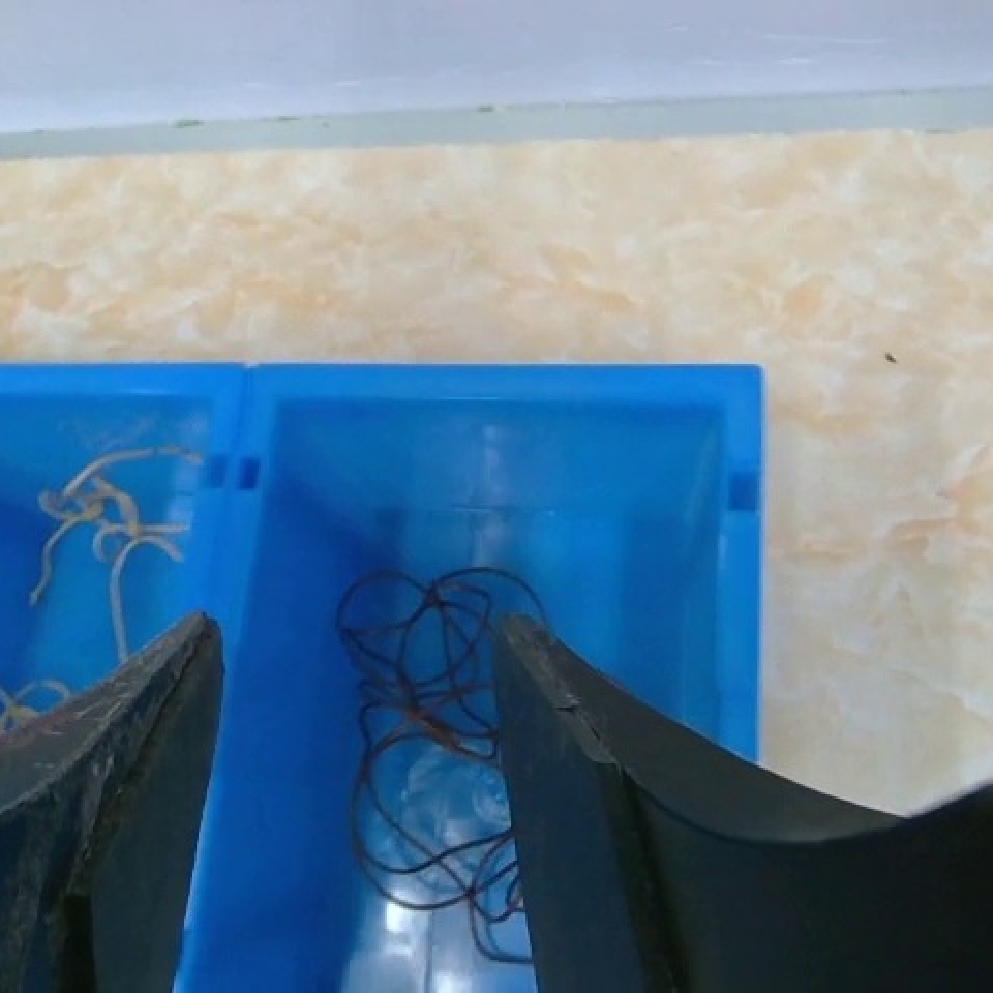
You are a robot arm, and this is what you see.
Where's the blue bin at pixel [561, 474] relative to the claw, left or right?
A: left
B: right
B: right
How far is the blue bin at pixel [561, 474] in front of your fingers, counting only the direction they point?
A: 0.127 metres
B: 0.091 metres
A: 0.127 metres
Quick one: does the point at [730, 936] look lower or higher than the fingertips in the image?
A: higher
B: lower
B: lower
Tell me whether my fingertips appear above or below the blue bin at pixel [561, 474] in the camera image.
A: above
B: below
B: below
